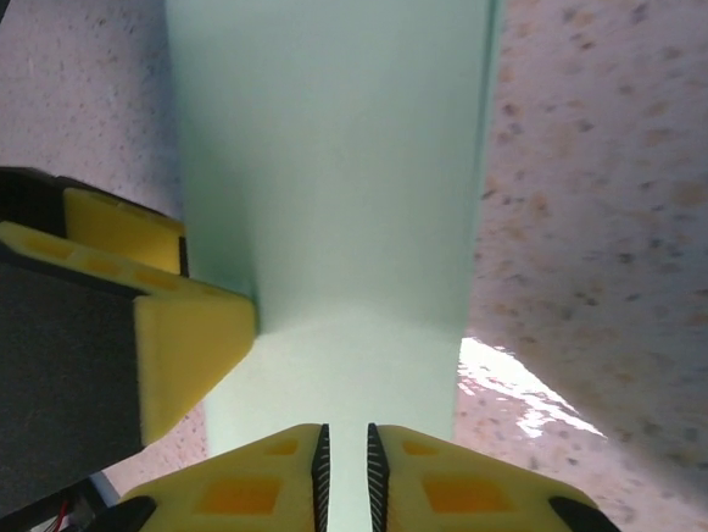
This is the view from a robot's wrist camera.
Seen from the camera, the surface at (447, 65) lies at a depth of 10 centimeters.
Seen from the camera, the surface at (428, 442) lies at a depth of 8 centimeters.
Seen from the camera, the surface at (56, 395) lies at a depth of 9 centimeters.
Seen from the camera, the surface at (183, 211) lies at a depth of 19 centimeters.
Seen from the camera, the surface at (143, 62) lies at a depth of 19 centimeters.
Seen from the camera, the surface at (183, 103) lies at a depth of 17 centimeters.
